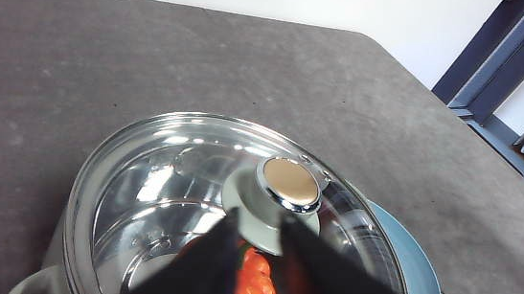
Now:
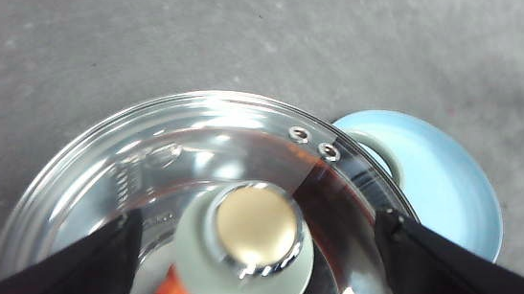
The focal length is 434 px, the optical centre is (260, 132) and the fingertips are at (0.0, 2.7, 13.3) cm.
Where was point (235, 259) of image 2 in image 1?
[278, 196]
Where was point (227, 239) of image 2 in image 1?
[272, 184]
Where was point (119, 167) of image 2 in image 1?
[156, 160]
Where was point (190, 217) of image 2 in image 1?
[235, 180]
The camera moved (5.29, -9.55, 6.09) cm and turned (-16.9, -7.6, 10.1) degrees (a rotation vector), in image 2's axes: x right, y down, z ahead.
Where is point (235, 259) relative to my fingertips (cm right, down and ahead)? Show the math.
Match in image 1: (278, 196)
Lens distortion: small
With the camera's turn undone = (278, 196) rotated by (16.9, 7.6, -10.1) degrees = (336, 58)
Shift in y = 58 - 259 = -201 px
Pixels from centre = 58 - 132 = -74 px
Depth = (focal length × move down - pixels from centre × move ahead) / shift = (434 × (-9.55) - (-74) × 6.09) / (-201) = (-4144.7 - (-450.66)) / (-201) = -3694.04 / (-201) = 18.4 cm
Right of the camera = (x - centre x) × depth / focal length = (235 - 260) × 18.4 / 434 = -1.1 cm
Down from the camera = (y - centre y) × depth / focal length = (259 - 132) × 18.4 / 434 = 5.4 cm
From the fingertips = (right, down, depth) - fingertips = (-1.1, 5.4, 18.4) - (0.0, 2.7, 13.3) = (-1.1, 2.7, 5.1) cm
Between the fingers? no
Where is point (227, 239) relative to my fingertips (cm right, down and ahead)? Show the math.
Match in image 1: (272, 184)
Lens distortion: small
With the camera's turn undone = (272, 184) rotated by (16.9, 7.6, -10.1) degrees = (328, 47)
Shift in y = 47 - 239 = -192 px
Pixels from centre = 47 - 132 = -85 px
Depth = (focal length × move down - pixels from centre × move ahead) / shift = (434 × (-9.55) - (-85) × 6.09) / (-192) = (-4144.7 - (-517.65)) / (-192) = -3627.05 / (-192) = 18.9 cm
Right of the camera = (x - centre x) × depth / focal length = (227 - 260) × 18.9 / 434 = -1.4 cm
Down from the camera = (y - centre y) × depth / focal length = (239 - 132) × 18.9 / 434 = 4.7 cm
From the fingertips = (right, down, depth) - fingertips = (-1.4, 4.7, 18.9) - (0.0, 2.7, 13.3) = (-1.4, 2.0, 5.6) cm
Between the fingers? no
